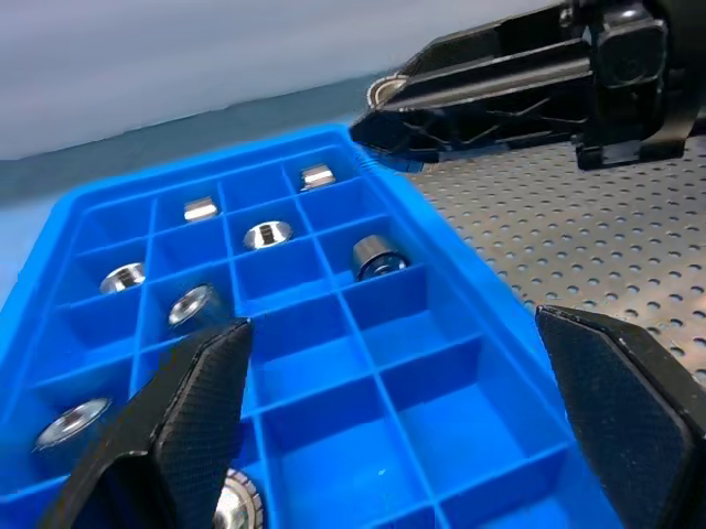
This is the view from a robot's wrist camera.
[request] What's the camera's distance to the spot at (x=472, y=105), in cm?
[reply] 11.3 cm
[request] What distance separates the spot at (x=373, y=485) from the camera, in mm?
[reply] 187 mm
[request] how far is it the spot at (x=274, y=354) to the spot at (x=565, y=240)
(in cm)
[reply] 20.9 cm
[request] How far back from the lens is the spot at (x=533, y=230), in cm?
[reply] 31.2 cm
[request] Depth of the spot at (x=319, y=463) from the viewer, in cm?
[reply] 19.6 cm
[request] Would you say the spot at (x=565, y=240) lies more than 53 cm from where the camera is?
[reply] no
